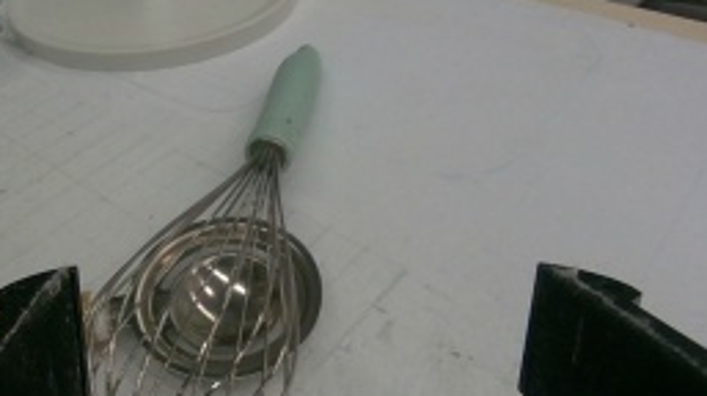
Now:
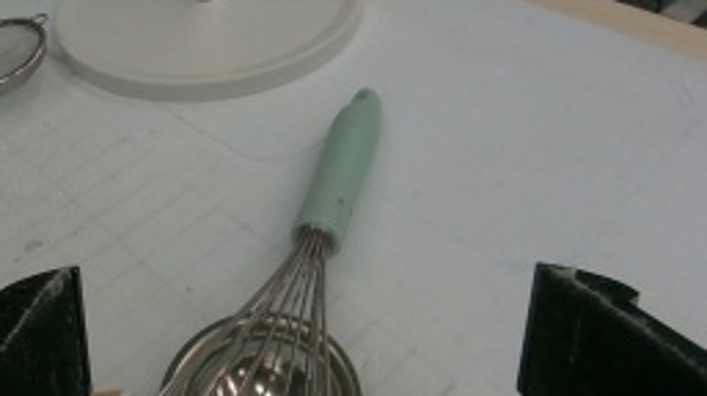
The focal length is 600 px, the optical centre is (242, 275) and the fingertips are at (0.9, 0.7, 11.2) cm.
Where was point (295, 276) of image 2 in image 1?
[250, 189]
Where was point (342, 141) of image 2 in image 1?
[286, 80]
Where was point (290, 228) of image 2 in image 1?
[243, 160]
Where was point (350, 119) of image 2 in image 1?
[293, 66]
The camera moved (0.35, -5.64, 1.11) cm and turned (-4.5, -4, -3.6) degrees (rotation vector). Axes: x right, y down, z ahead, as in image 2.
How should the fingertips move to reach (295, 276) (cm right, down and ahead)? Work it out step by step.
Same point in image 1: (250, 189)
Lens distortion: small
Without the rotation = (250, 189) rotated by (4.5, 4, 3.6) degrees = (299, 142)
Disparity in y = 142 - 276 = -134 px
Pixels from centre = 142 - 275 = -133 px
Depth = (focal length * move down - pixels from centre * move ahead) / disparity = (600 * (-5.64) - (-133) * 1.11) / (-134) = (-3384 - (-147.63)) / (-134) = -3236.37 / (-134) = 24.2 cm
Right of the camera = (x - centre x) * depth / focal length = (295 - 242) * 24.2 / 600 = 2.1 cm
Down from the camera = (y - centre y) * depth / focal length = (276 - 275) * 24.2 / 600 = 0.0 cm
From the fingertips = (right, down, depth) - fingertips = (2.1, 0.0, 24.2) - (0.9, 0.7, 11.2) = (1.2, -0.7, 13.0) cm
Would closing now pinch that exact spot? no
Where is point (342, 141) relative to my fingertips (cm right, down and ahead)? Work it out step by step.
Same point in image 1: (286, 80)
Lens distortion: small
Without the rotation = (286, 80) rotated by (4.5, 4, 3.6) degrees = (345, 29)
Disparity in y = 29 - 141 = -112 px
Pixels from centre = 29 - 275 = -246 px
Depth = (focal length * move down - pixels from centre * move ahead) / disparity = (600 * (-5.64) - (-246) * 1.11) / (-112) = (-3384 - (-273.06)) / (-112) = -3110.94 / (-112) = 27.8 cm
Right of the camera = (x - centre x) * depth / focal length = (342 - 242) * 27.8 / 600 = 4.6 cm
Down from the camera = (y - centre y) * depth / focal length = (141 - 275) * 27.8 / 600 = -6.2 cm
From the fingertips = (right, down, depth) - fingertips = (4.6, -6.2, 27.8) - (0.9, 0.7, 11.2) = (3.7, -6.9, 16.6) cm
Would closing now pinch that exact spot? no
